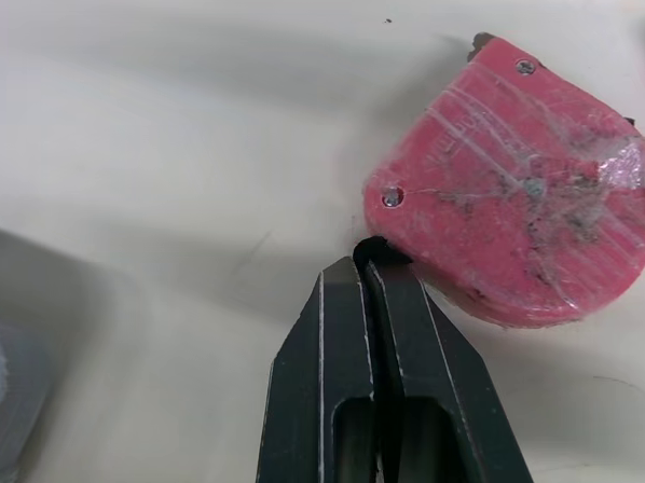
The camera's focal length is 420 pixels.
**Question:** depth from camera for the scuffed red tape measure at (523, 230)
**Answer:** approximately 3.5 in

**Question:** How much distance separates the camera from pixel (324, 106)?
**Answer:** approximately 4.6 in

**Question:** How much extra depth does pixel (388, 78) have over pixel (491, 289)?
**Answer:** approximately 1.2 in

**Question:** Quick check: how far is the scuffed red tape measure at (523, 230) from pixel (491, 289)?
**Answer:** approximately 0.6 in

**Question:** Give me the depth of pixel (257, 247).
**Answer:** approximately 4.1 in

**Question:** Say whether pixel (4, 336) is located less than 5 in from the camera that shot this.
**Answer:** yes

